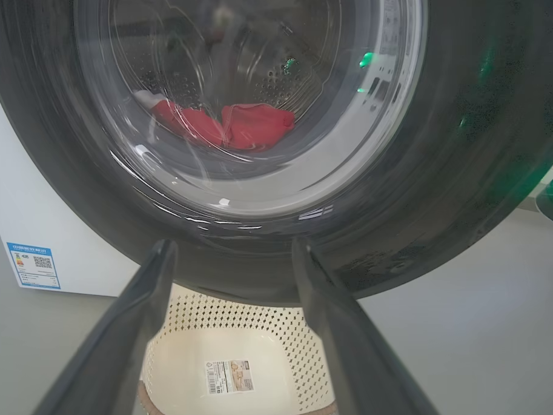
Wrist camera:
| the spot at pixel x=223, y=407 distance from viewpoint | 17.8 inches. |
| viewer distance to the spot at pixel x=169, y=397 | 17.0 inches. |
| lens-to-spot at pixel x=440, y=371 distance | 27.3 inches. |
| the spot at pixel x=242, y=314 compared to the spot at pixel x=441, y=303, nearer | The spot at pixel x=242, y=314. |
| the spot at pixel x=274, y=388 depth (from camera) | 20.1 inches. |
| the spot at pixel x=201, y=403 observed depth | 17.5 inches. |
